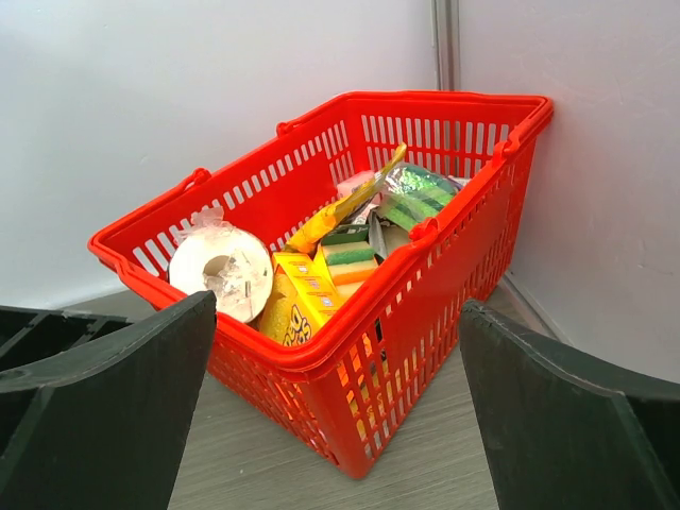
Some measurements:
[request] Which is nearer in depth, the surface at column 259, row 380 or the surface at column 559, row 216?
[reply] The surface at column 259, row 380
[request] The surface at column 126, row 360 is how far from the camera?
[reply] 90 millimeters
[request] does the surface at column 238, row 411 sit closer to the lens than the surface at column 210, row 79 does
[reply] Yes
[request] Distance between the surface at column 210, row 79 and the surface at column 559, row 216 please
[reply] 536 millimeters
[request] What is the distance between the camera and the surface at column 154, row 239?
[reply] 455 millimeters
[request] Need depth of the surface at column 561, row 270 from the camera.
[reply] 508 millimeters
